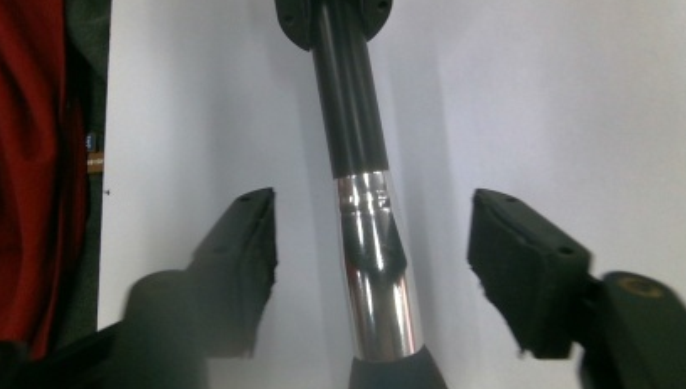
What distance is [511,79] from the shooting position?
150 mm

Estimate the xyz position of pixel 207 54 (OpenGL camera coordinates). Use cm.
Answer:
(-5.9, 6.1, -15.8)

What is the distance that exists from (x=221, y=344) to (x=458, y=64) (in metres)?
0.137

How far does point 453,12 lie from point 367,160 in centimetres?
9.4

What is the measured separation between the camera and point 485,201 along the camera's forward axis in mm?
90

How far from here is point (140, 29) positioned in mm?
161

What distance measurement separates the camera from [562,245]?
6.9 cm

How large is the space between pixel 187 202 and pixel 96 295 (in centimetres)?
12.4

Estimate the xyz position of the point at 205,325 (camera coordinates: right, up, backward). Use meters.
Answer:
(-0.023, -0.022, -0.062)

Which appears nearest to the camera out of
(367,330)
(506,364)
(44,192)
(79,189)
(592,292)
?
(592,292)

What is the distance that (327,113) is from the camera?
0.107 metres

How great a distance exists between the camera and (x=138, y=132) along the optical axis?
157 millimetres

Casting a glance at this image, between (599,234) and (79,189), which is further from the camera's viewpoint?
(79,189)

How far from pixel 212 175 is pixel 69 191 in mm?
121

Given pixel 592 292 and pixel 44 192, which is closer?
pixel 592 292

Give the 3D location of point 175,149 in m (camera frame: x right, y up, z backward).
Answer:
(-0.072, 0.020, -0.156)

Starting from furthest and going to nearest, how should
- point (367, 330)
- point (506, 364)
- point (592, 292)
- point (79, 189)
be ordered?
point (79, 189) → point (506, 364) → point (367, 330) → point (592, 292)

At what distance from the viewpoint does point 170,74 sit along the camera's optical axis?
158 millimetres

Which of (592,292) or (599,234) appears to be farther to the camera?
(599,234)

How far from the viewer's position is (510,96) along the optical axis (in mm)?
150

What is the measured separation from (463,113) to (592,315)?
103 mm

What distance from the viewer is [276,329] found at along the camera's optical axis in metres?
0.149

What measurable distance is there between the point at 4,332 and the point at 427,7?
27.5 centimetres
